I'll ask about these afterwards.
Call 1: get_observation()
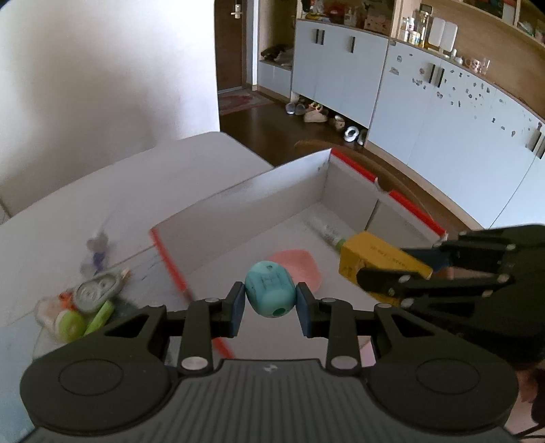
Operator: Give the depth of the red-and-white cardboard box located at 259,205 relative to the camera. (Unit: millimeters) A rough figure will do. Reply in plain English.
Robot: The distance between the camera and the red-and-white cardboard box located at 259,205 comes out to 326mm.
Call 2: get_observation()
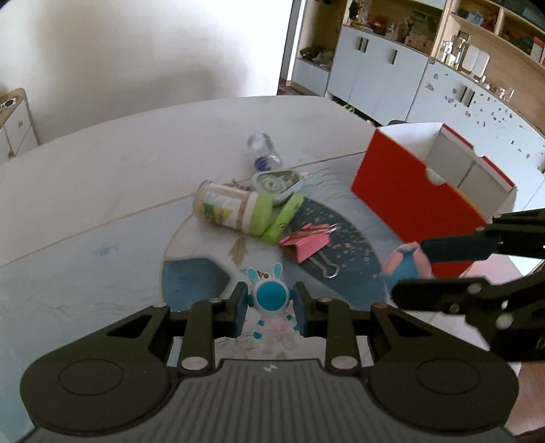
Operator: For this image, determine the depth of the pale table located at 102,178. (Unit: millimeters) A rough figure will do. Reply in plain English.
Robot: Seen from the camera, the pale table located at 102,178 lies at a depth of 306mm.
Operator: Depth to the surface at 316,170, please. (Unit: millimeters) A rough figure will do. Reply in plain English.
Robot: The distance from the camera to the surface at 316,170 is 379mm.
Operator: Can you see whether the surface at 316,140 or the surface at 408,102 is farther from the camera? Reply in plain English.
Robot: When the surface at 316,140 and the surface at 408,102 are compared by camera distance, the farther is the surface at 408,102.
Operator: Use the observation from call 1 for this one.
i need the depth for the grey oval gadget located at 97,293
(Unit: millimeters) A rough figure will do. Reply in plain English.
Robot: The grey oval gadget located at 97,293 appears at a camera distance of 271mm.
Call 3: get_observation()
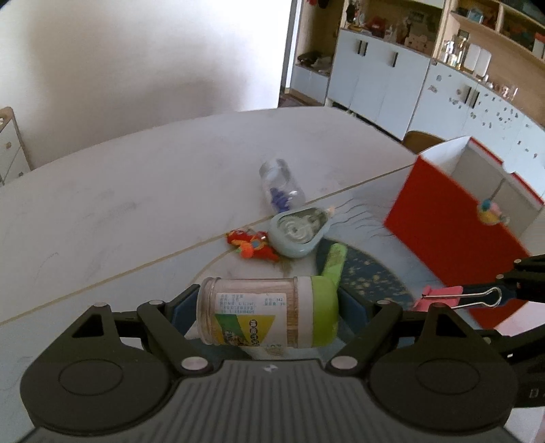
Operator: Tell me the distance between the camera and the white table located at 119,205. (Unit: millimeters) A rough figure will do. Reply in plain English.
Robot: Seen from the camera, the white table located at 119,205 lies at a depth of 274mm.
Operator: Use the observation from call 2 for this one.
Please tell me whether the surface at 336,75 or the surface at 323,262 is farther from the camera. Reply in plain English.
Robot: Looking at the surface at 336,75 and the surface at 323,262, the one further back is the surface at 336,75.
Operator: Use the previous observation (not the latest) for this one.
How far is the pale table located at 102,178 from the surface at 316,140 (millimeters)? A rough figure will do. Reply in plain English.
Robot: A straight line from the pale table located at 102,178 to the surface at 316,140 would be 365mm long.
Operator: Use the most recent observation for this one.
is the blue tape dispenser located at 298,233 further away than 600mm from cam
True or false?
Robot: false
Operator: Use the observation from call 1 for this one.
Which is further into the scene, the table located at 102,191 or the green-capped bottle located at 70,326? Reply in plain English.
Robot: Seen from the camera, of the table located at 102,191 and the green-capped bottle located at 70,326 the further one is the table.
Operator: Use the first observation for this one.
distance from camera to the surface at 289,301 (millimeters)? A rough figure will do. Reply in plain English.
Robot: The surface at 289,301 appears at a camera distance of 141mm.
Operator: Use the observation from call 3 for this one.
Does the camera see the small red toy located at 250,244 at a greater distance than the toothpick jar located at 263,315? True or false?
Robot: true
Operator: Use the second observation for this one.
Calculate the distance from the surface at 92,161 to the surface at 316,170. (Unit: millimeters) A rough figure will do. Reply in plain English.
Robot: The segment joining the surface at 92,161 and the surface at 316,170 has a length of 362mm.
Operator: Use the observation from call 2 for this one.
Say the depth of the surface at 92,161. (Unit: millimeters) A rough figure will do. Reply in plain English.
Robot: From where the picture was taken, the surface at 92,161 is about 326mm away.
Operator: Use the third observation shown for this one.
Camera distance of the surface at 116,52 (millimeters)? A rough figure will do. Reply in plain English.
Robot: The camera is separated from the surface at 116,52 by 618mm.
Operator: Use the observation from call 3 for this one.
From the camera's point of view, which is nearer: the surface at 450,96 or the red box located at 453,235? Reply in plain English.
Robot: The surface at 450,96 and the red box located at 453,235 differ in depth, and the closer of them is the red box located at 453,235.
